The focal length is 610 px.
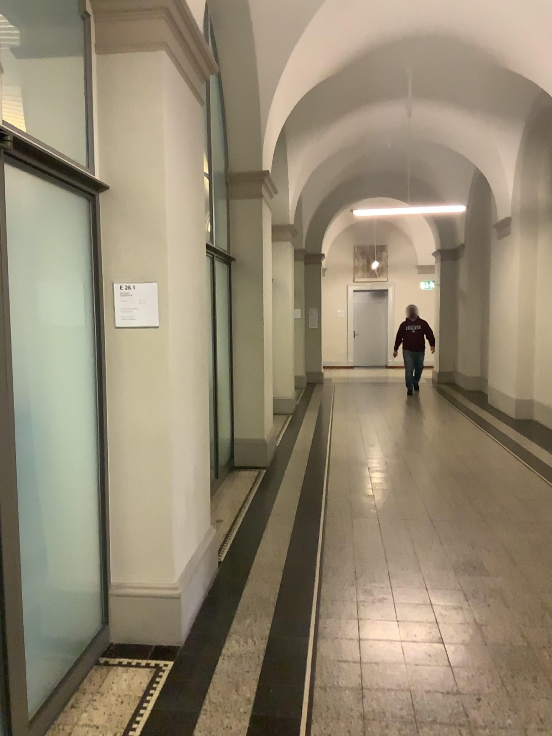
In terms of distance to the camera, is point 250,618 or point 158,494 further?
point 250,618

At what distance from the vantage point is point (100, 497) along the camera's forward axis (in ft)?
9.74

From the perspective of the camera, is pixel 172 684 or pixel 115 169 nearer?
pixel 172 684

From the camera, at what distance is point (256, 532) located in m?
4.44

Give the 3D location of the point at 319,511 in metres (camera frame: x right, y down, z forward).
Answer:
(0.35, 1.21, 4.87)

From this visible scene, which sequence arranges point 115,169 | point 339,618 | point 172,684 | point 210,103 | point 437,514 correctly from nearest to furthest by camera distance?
point 172,684
point 115,169
point 339,618
point 210,103
point 437,514

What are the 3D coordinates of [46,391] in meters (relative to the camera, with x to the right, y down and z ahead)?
(-0.92, 0.13, 2.47)

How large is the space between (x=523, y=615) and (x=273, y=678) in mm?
1430

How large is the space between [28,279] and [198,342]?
1322 mm

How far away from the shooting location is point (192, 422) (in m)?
3.33

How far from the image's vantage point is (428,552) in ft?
13.3

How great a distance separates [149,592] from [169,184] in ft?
6.40

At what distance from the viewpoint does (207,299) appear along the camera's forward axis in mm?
3584

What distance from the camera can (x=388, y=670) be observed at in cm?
272

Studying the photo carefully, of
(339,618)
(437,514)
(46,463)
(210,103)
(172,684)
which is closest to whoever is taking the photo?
(46,463)

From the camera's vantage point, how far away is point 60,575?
2.51 meters

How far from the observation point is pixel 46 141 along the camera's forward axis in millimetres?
2803

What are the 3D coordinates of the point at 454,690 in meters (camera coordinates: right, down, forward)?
(0.75, 1.39, 2.57)

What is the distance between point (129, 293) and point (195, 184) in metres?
0.89

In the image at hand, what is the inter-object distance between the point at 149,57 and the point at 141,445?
179 centimetres

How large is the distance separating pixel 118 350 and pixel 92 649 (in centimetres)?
137

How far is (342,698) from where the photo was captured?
8.28 feet

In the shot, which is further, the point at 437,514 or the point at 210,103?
the point at 437,514
